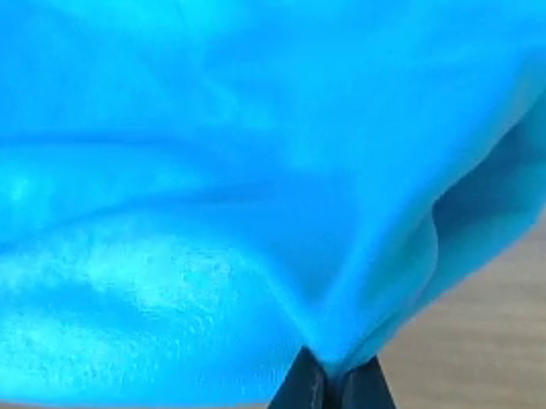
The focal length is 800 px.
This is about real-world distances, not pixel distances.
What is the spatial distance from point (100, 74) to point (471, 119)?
13.7cm

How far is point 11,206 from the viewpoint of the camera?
22.0 centimetres

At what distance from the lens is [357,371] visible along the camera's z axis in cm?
13.0

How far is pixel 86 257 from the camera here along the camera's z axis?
185 millimetres

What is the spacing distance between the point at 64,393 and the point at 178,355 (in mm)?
28

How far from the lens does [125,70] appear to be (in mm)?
283

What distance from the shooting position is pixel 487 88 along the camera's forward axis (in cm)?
21.1

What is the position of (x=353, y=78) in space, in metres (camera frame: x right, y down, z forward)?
(0.025, -0.038, 0.246)

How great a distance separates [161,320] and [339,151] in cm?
8.5

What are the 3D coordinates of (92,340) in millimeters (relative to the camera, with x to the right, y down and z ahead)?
(-38, 29, 174)

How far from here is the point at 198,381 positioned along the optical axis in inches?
6.46

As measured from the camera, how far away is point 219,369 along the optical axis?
0.16 metres

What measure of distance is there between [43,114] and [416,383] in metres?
0.17

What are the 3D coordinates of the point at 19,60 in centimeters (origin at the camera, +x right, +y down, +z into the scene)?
(-8.4, -4.8, 28.5)

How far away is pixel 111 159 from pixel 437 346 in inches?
5.58

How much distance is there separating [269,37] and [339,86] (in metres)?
0.04

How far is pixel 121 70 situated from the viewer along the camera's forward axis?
0.928 ft

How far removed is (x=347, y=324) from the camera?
134 millimetres
